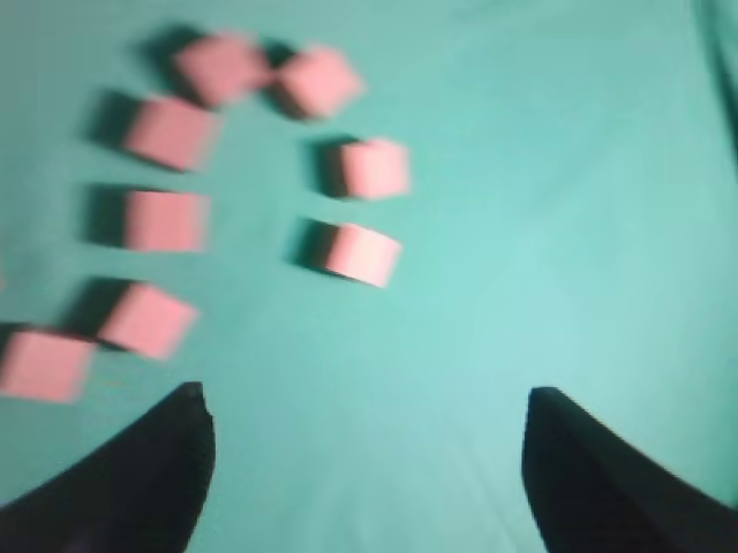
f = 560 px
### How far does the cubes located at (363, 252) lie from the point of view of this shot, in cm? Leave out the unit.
33.5

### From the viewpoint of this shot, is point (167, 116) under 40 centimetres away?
yes

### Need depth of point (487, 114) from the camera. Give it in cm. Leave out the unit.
40.7

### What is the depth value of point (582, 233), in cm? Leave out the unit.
44.9

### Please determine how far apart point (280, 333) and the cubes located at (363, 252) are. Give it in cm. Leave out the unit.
7.1

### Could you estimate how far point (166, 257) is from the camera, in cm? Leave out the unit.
31.3

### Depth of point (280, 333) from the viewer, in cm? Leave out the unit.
34.3

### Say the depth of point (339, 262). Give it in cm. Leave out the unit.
32.9

